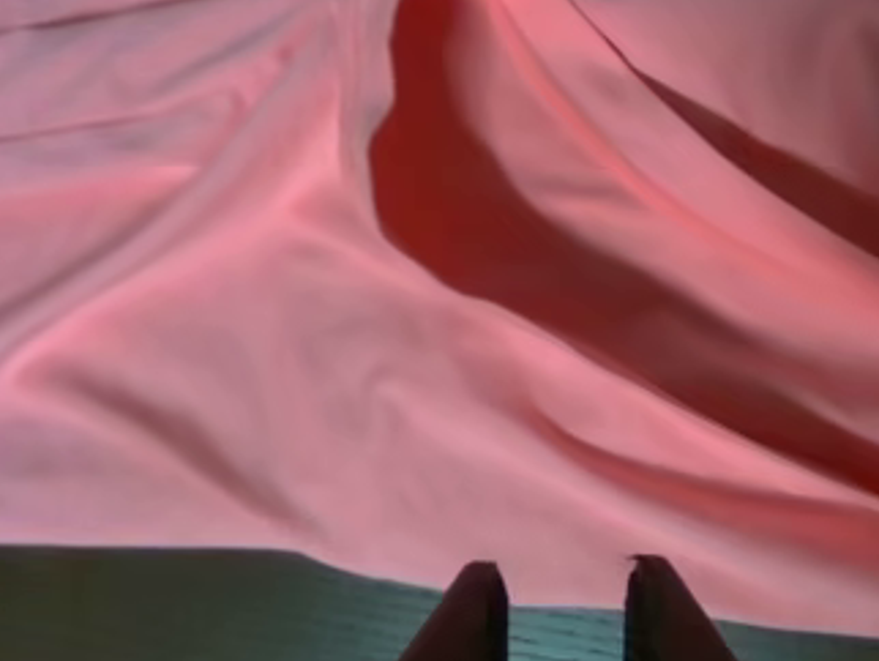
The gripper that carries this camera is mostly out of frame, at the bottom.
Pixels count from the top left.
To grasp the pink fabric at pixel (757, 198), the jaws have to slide right.
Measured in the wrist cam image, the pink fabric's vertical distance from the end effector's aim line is 0.8cm up.
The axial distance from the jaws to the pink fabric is 12.8cm.
